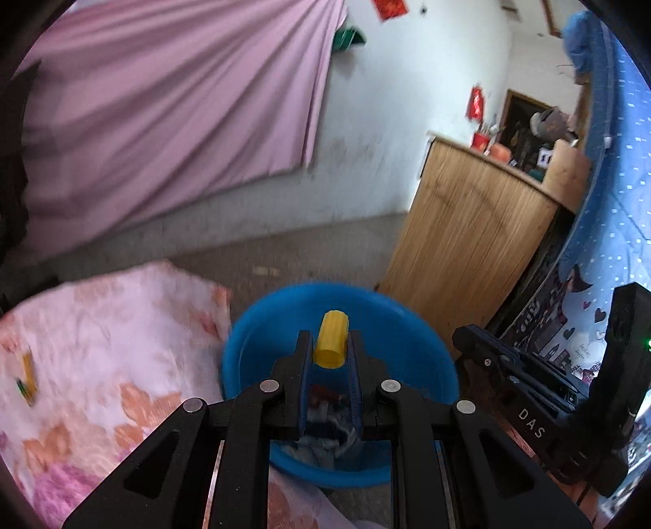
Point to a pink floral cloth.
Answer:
(101, 346)

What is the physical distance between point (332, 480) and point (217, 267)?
3.346 feet

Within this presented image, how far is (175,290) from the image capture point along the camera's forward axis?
257mm

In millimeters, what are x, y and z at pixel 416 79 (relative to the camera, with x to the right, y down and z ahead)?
(621, -1336, 1244)

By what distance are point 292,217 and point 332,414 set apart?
112.1 centimetres

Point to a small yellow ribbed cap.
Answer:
(332, 339)

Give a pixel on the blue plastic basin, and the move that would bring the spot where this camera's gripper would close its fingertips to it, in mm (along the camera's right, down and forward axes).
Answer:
(252, 325), offset (-85, 25, 145)

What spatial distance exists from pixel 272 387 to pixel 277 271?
1037 mm

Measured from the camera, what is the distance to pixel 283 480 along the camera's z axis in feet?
0.469

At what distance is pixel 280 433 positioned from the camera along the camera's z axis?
0.207 ft

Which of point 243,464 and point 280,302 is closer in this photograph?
point 243,464

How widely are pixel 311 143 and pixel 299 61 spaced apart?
403 millimetres

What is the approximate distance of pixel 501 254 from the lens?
0.536 meters

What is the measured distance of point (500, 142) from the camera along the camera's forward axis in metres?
2.559

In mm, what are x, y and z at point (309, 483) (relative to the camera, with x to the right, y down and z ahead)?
(-15, 184, 163)

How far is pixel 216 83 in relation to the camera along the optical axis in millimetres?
658

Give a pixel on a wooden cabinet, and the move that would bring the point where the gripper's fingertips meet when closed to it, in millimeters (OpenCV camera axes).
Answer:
(467,243), offset (388, -118, 475)

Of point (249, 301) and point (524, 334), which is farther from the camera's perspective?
point (249, 301)

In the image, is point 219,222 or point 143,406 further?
point 219,222

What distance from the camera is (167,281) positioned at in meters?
0.256

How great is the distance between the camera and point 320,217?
149.5 cm
